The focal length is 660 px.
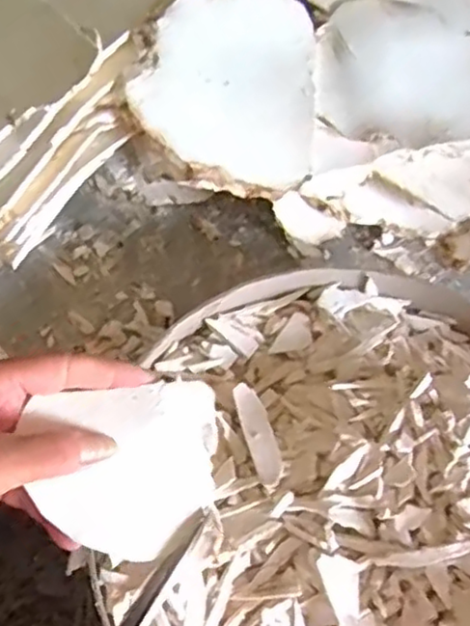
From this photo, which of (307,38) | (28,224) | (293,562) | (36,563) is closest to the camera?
(293,562)

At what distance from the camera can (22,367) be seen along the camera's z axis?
0.963 ft

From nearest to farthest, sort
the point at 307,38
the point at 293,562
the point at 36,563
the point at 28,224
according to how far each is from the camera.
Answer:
the point at 293,562 < the point at 28,224 < the point at 307,38 < the point at 36,563

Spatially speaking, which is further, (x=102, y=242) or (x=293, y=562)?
(x=102, y=242)

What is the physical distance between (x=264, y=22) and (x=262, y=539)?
325 millimetres

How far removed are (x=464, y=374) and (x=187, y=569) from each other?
21.1cm

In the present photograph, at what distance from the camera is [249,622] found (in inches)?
13.08

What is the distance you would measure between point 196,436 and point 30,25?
29.5cm

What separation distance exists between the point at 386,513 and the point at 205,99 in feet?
0.888

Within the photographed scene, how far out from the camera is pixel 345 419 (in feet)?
1.234

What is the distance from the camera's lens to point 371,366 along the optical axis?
15.96 inches

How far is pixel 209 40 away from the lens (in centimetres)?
43.7

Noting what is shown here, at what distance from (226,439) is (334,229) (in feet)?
0.606

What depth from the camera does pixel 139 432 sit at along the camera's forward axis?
309 millimetres

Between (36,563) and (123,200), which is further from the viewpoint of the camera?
(36,563)

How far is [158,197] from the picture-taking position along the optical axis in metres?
0.495

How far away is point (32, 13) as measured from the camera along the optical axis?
1.441ft

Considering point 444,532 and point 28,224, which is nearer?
point 444,532

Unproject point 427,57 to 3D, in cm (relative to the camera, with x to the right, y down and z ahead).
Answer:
(12.8, -17.1, 46.5)

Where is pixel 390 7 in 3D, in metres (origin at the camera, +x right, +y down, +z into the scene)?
(0.105, -0.208, 0.474)

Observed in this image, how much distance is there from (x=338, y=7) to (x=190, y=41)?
0.361 ft

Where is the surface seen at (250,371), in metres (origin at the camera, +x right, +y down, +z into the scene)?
(0.010, 0.037, 0.416)

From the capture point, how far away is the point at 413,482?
355 mm
